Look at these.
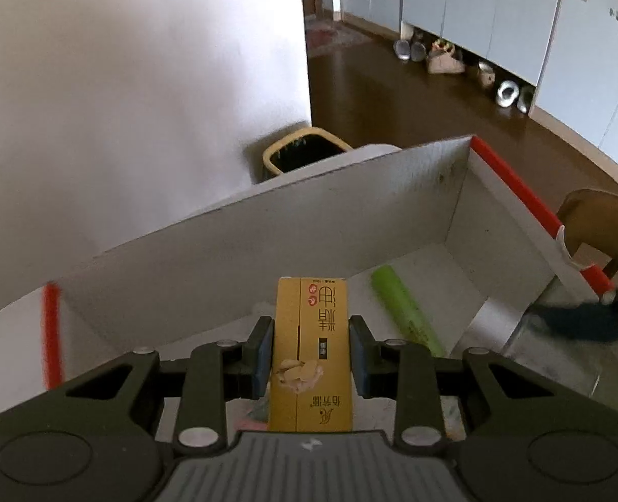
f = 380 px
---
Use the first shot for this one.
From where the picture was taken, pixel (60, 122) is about 737 millimeters away.
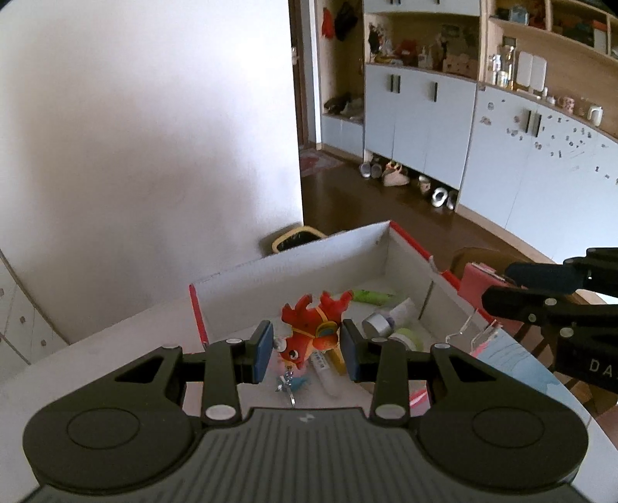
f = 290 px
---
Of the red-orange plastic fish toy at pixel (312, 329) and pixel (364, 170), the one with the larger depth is pixel (364, 170).
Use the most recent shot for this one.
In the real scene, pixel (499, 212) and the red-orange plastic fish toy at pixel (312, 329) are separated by 1988 millimeters, point to point.
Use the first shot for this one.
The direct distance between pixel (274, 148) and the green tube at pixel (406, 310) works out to 986 millimeters.
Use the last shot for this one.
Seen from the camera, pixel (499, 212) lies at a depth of 1612 millimeters.
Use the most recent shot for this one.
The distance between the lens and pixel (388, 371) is 80 millimeters.
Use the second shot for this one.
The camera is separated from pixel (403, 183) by 2246 millimeters.
